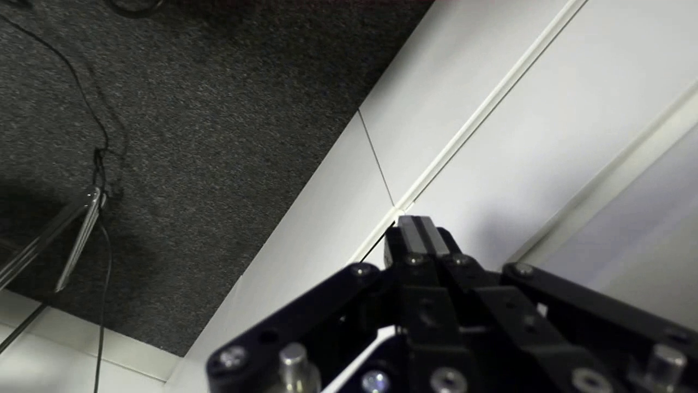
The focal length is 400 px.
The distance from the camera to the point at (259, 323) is 9.5 centimeters.
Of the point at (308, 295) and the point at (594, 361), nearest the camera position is the point at (594, 361).
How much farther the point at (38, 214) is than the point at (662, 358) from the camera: 102.0 centimeters.
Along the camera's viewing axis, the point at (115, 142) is 102.8 centimeters out.
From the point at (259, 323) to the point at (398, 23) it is 94.9 centimeters.
